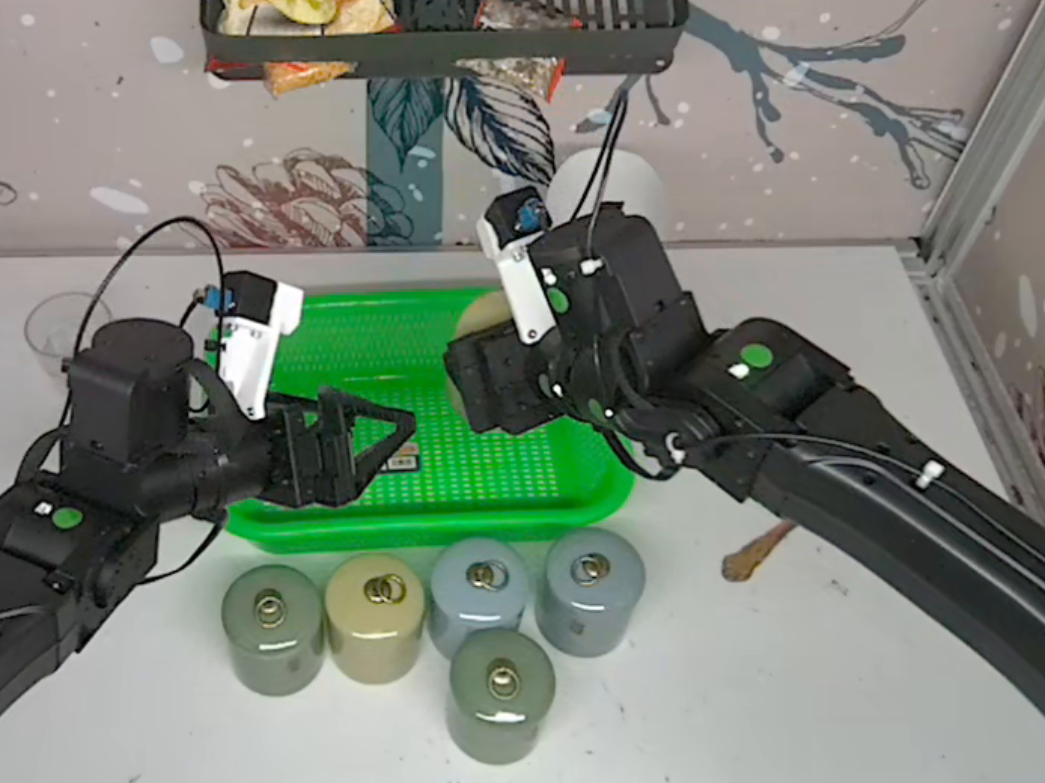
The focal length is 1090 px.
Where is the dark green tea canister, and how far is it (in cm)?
(273, 615), 84.8 cm
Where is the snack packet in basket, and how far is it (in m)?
(496, 12), 0.925 m
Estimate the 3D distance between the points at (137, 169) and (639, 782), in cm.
78.8
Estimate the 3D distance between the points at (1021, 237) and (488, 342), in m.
0.786
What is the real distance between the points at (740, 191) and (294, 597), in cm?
70.7
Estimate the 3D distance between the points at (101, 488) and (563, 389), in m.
0.272
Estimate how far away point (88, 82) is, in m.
1.118
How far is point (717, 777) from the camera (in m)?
0.859
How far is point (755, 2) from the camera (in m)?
1.063
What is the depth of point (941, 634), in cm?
50.0
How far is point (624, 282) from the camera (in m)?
0.564
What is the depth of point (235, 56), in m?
0.904
